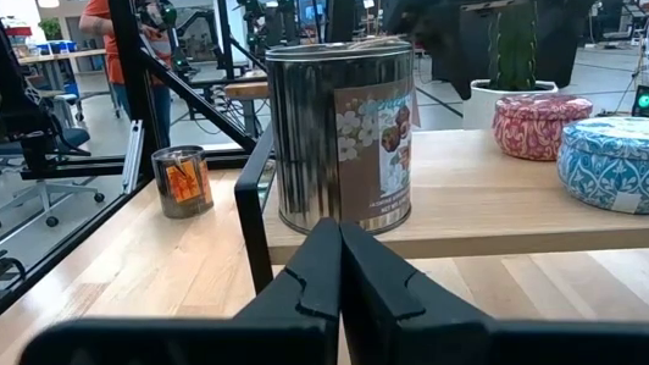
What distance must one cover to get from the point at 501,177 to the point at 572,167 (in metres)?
0.046

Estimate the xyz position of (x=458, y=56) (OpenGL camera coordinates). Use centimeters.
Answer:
(11.2, 10.6, -33.6)

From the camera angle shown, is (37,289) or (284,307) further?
(37,289)

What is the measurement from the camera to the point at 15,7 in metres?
3.600

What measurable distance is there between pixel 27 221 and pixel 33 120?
217.1 cm

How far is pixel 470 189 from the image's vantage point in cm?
24.5

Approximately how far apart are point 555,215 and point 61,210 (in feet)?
9.975

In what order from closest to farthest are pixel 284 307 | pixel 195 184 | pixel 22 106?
pixel 284 307, pixel 195 184, pixel 22 106

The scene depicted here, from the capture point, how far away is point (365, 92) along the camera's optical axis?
0.562 ft

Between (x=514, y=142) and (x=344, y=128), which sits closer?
(x=344, y=128)

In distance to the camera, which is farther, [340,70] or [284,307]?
[340,70]

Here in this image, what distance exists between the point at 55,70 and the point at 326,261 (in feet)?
15.499

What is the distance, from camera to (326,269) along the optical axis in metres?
0.075

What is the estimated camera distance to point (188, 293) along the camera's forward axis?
15.66 inches

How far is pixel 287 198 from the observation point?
0.681 feet

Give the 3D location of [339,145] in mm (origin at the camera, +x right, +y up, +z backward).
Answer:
(7, 17, -180)

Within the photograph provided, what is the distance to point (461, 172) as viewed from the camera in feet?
0.894

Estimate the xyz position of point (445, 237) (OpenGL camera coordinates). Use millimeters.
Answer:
(58, -26, -194)

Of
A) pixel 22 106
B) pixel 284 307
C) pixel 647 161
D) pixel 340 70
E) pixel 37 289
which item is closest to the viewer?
pixel 284 307

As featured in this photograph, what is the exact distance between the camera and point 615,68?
4922 mm

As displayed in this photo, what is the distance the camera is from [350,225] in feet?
0.329

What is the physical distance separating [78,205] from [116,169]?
90.22 inches

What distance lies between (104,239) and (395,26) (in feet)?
1.478
